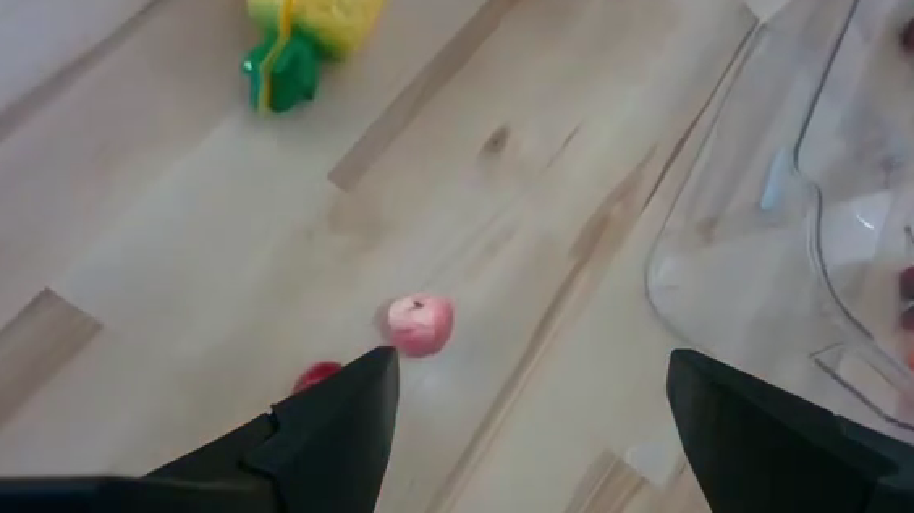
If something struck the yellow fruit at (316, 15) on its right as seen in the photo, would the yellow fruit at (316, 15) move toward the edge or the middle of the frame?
the edge
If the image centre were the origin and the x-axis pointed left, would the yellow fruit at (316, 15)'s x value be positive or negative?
positive
